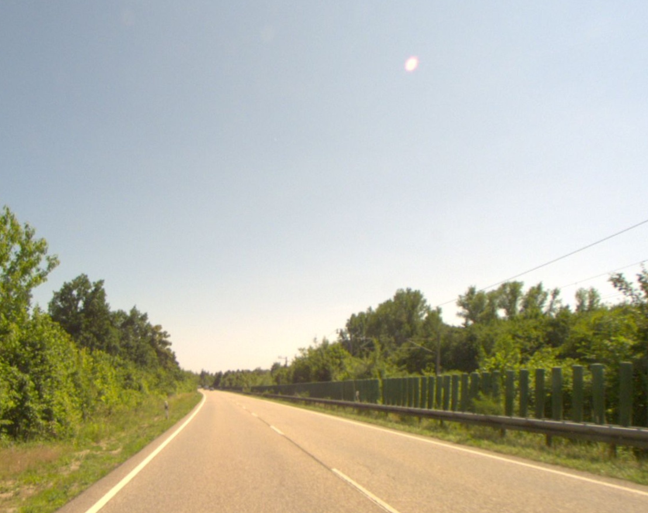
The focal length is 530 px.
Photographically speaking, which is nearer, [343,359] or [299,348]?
[343,359]

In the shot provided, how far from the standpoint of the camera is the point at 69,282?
6216 cm

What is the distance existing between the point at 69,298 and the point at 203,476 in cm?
6024

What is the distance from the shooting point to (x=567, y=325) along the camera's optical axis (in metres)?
75.6

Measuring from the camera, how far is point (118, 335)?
214ft

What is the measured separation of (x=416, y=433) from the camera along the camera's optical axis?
17736mm

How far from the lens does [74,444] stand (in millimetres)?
13688

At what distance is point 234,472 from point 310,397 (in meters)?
34.2

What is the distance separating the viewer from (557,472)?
33.8 ft

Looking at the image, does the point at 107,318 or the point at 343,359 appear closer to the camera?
the point at 343,359

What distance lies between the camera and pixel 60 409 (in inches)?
596

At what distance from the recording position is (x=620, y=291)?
47.7ft

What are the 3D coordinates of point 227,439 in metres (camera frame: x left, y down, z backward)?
(3.12, 5.77, -16.18)

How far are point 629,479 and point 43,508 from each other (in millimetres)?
9279

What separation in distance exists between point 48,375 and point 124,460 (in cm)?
578

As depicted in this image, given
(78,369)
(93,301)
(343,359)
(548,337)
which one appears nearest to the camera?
(78,369)

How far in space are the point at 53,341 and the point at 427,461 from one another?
12.8 metres

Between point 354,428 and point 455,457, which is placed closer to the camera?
point 455,457

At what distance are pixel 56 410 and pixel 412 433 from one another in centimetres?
1178

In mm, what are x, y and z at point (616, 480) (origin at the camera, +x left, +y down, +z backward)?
(-4712, 3701, -9173)

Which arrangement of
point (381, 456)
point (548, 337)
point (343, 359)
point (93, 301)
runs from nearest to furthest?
point (381, 456), point (343, 359), point (93, 301), point (548, 337)

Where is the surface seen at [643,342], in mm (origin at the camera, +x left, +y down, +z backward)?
(-7916, 2390, -15266)

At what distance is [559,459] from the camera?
37.0 feet
